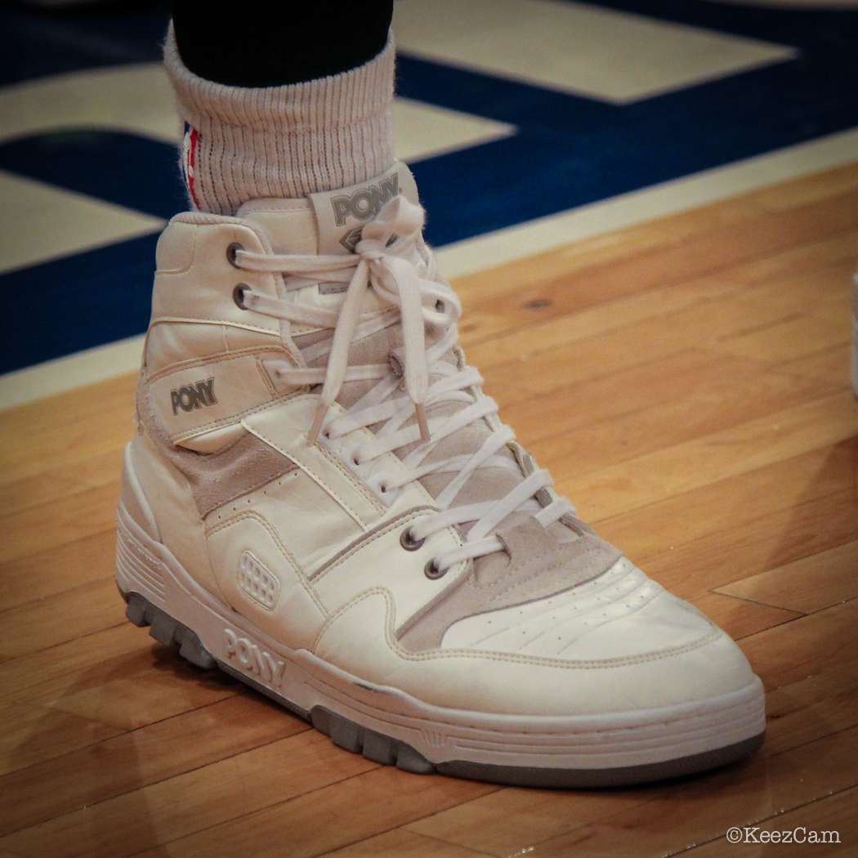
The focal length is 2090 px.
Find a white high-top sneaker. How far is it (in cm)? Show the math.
Pixel: (390, 519)
Edge pixels: (158, 246), (636, 776)
Span in pixels = sqrt((636 - 158)^2 + (776 - 246)^2) = 714 px
True span ≈ 33.2 cm
Depth = focal length * true span / span in pixels = 2090 * 33.2 / 714 = 97.2 cm
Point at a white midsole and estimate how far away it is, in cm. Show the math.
Pixel: (415, 714)
Edge pixels: (122, 590), (755, 735)
Span in pixels = sqrt((755 - 122)^2 + (735 - 590)^2) = 649 px
True span ≈ 29.0 cm
Depth = focal length * true span / span in pixels = 2090 * 29.0 / 649 = 93.4 cm
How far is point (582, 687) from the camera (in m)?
0.91
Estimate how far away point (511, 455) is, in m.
1.01
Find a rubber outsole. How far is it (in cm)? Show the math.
Pixel: (408, 754)
Edge pixels: (130, 615), (748, 754)
Span in pixels = sqrt((748 - 130)^2 + (754 - 615)^2) = 633 px
True span ≈ 28.6 cm
Depth = focal length * true span / span in pixels = 2090 * 28.6 / 633 = 94.4 cm
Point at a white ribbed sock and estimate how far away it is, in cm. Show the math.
Pixel: (282, 134)
Edge pixels: (185, 144), (391, 122)
Span in pixels = sqrt((391 - 185)^2 + (144 - 122)^2) = 207 px
True span ≈ 9.6 cm
Depth = focal length * true span / span in pixels = 2090 * 9.6 / 207 = 96.9 cm
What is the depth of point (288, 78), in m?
0.95
